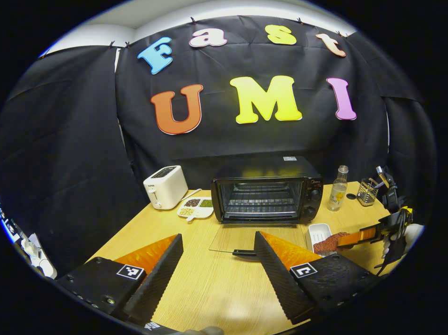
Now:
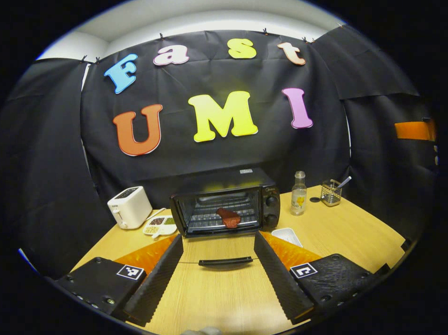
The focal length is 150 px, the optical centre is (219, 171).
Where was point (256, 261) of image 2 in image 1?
hidden
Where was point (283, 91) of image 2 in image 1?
[327, 79]
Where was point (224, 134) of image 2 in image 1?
[267, 117]
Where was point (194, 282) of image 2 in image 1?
[224, 271]
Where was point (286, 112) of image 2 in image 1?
[331, 102]
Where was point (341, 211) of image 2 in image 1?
[373, 212]
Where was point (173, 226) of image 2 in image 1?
[209, 209]
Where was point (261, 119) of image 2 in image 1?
[305, 106]
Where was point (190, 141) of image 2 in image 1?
[232, 123]
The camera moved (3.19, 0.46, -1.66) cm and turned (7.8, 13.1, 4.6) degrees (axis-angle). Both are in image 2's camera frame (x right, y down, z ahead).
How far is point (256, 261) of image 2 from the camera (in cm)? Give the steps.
In image 1: hidden, so can't triangulate
Depth ≈ 33.0 cm
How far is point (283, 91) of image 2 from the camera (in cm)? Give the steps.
In image 1: (327, 79)
Lens distortion: too large to triangulate
Depth ≈ 69.0 cm
